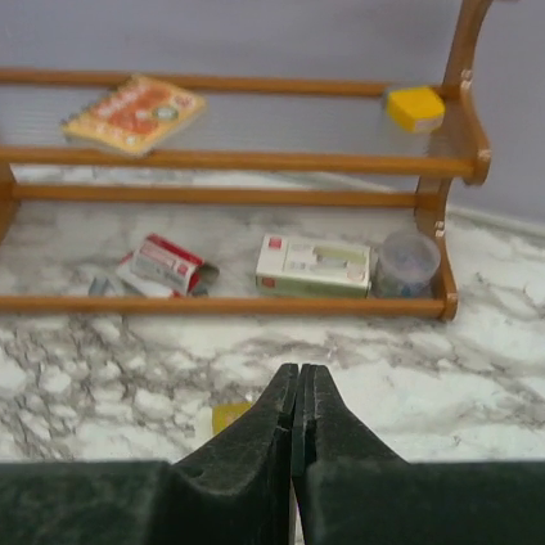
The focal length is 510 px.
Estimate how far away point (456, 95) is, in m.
0.459
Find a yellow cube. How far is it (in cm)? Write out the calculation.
Position in the image: (415, 108)
Edge pixels: (386, 109), (444, 109)
Size in pixels = 444 - 386 = 58 px
Real size ~ 5.2 cm
Depth = focal length * real size / size in pixels = 510 * 5.2 / 58 = 45.7 cm
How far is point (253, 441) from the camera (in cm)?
8.8
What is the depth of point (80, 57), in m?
0.638
